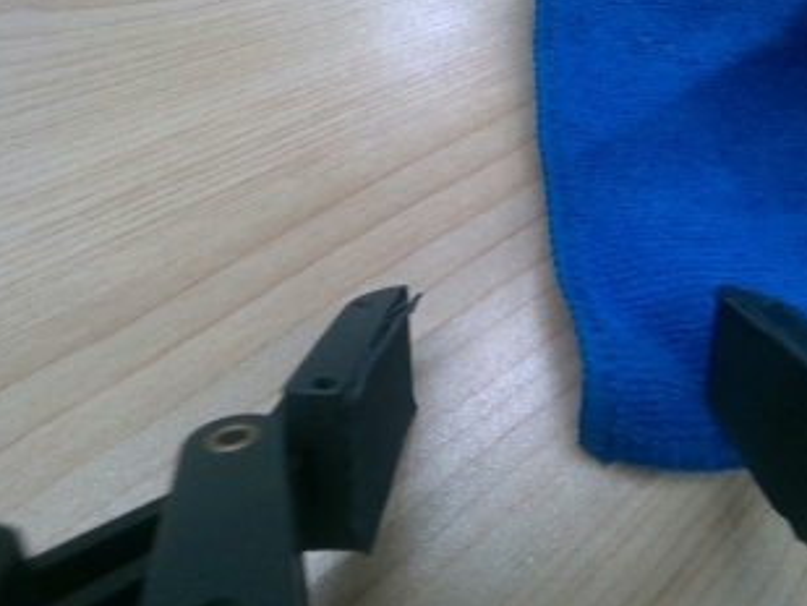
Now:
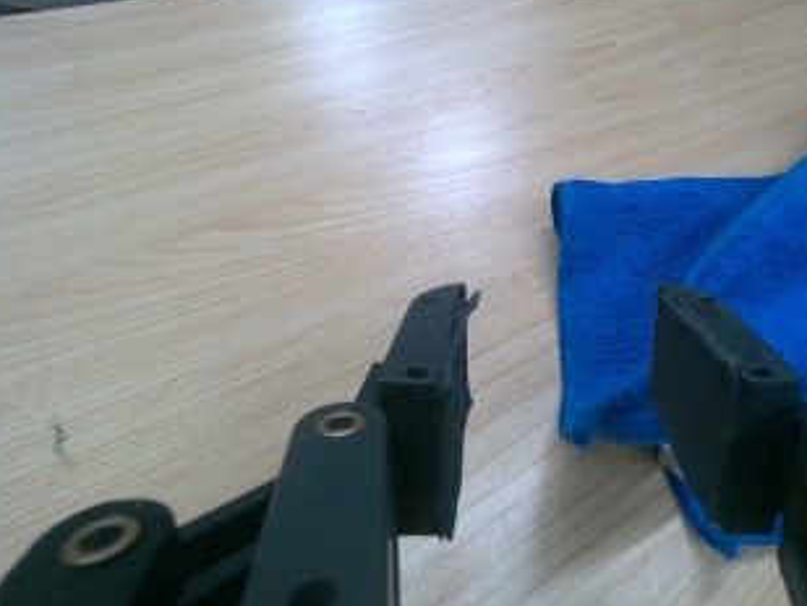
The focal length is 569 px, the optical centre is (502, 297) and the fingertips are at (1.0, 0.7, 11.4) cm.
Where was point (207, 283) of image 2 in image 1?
[11, 83]
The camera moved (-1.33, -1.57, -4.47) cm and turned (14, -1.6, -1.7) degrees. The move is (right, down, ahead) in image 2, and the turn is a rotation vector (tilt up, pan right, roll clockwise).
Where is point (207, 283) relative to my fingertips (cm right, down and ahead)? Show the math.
Match in image 1: (11, 83)
Lens distortion: small
Corrected for the turn = (11, 83) rotated by (-14, 1.6, 1.7) degrees = (70, 221)
Parallax in x = 70 − 207 = -137 px
Pixels from centre = 70 − 502 = -432 px
Depth = (focal length × move right − pixels from centre × move ahead) ÷ parallax = (569 × (-1.33) − (-432) × (-4.47)) ÷ (-137) = (-756.77 − 1931.04) ÷ (-137) = -2687.81 ÷ (-137) = 19.6 cm
Right of the camera = (x − centre x) × depth ÷ focal length = (207 − 502) × 19.6 ÷ 569 = -10.2 cm
Down from the camera = (y − centre y) × depth ÷ focal length = (283 − 297) × 19.6 ÷ 569 = -0.5 cm
Offset = (right, down, depth) − fingertips = (-10.2, -0.5, 19.6) − (1.0, 0.7, 11.4) = (-11.2, -1.2, 8.2) cm
Would closing now pinch that exact spot? no
